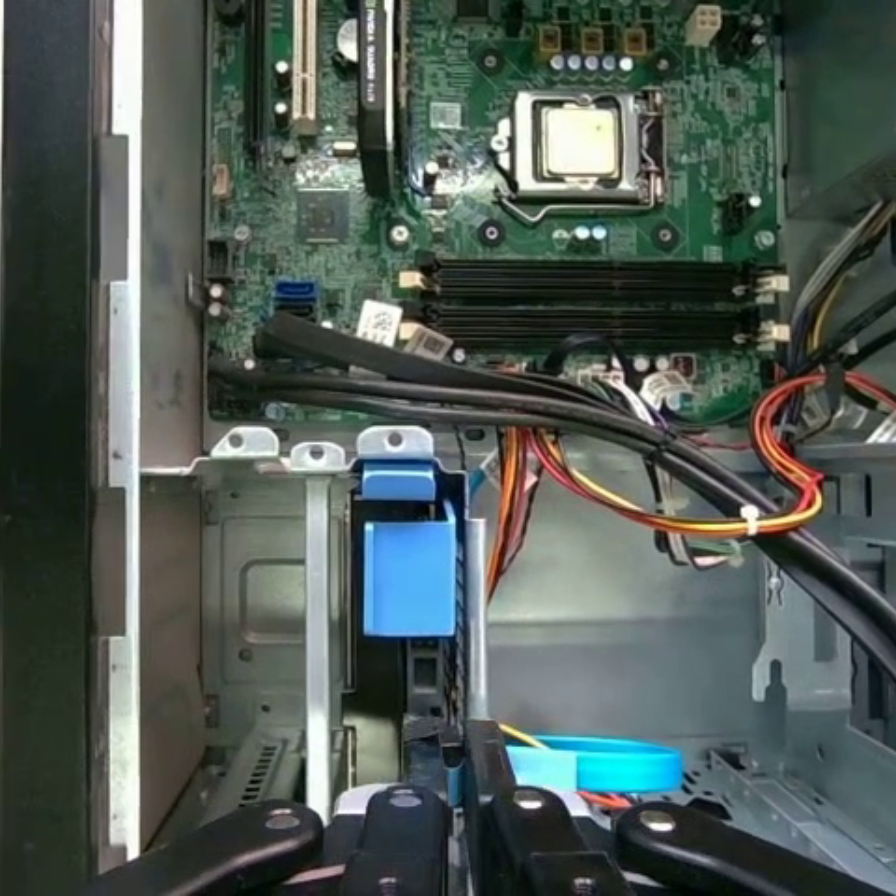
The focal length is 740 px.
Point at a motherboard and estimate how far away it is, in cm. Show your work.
Position in the image: (465, 182)
Opposite edges: (208, 210), (777, 210)
Size in the image = 777 - 208 = 569 px
True size: about 24.4 cm
Depth = focal length * true size / size in the image = 740 * 24.4 / 569 = 31.7 cm
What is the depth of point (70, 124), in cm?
15.2
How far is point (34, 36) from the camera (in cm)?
15.2
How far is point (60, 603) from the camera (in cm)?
14.9
